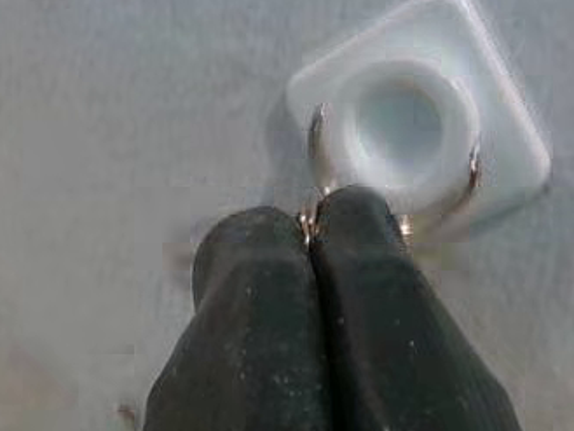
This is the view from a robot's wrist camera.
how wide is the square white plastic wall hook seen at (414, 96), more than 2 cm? yes
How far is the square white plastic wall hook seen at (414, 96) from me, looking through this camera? 0.126 m
